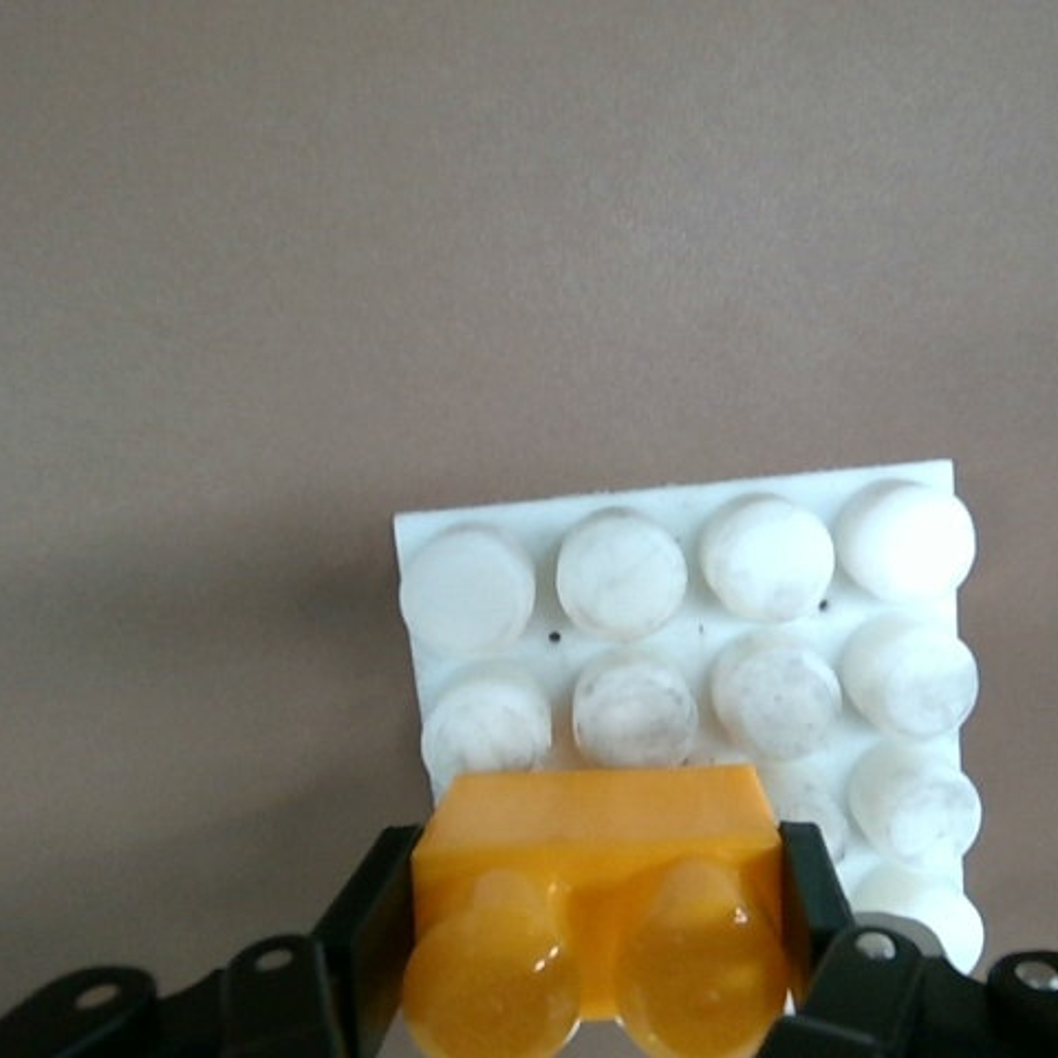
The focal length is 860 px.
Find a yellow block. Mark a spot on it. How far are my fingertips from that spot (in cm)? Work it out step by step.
Where the fingertips would meet: pixel (603, 861), depth: about 16.4 cm
Yellow block: pixel (578, 893), depth: about 13.7 cm
Ahead = object depth - fingertip depth = 13.7 - 16.4 = -2.7 cm
Right of the fingertips: about -0.2 cm
Down from the fingertips: about -0.5 cm
Distance = sqrt(ahead^2 + right^2 + down^2) = sqrt((-2.7)^2 + (-0.2)^2 + (-0.5)^2) = 2.8 cm
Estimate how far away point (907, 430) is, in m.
0.199
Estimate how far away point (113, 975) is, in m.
0.107
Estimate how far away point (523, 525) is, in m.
0.182
